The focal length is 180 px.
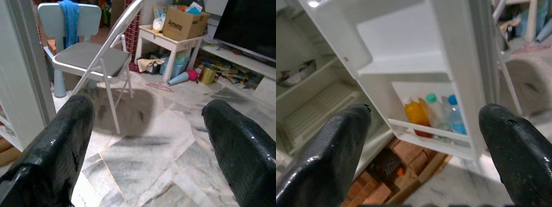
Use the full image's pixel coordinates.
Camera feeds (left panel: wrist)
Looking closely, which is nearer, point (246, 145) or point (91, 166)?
point (246, 145)

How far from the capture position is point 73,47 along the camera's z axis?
41.37 inches

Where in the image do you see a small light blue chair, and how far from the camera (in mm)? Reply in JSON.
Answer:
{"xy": [56, 17], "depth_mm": 973}

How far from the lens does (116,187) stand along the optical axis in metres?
0.827

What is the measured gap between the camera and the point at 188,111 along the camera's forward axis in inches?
52.87

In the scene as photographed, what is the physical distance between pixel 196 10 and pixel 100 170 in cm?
151.0

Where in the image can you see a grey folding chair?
(92, 60)

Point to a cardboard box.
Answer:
(184, 23)

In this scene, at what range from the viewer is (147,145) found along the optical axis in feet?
3.386

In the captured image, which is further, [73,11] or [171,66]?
[171,66]

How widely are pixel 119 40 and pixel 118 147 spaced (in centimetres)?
69.4

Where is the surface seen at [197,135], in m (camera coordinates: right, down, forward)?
(0.387, 0.223, 1.151)

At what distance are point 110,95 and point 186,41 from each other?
3.127 feet

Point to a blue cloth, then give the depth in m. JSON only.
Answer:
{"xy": [70, 19], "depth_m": 0.996}

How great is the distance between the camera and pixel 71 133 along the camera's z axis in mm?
68

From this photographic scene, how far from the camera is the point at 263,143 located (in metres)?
0.061

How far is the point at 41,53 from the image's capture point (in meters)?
0.440

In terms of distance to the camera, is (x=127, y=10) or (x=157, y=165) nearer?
(x=127, y=10)

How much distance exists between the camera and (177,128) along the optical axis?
1.179m

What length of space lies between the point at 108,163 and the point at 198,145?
55.4 centimetres

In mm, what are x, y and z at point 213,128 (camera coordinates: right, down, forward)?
(39, 14, 91)

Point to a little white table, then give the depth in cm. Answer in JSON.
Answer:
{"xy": [172, 43], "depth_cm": 146.0}
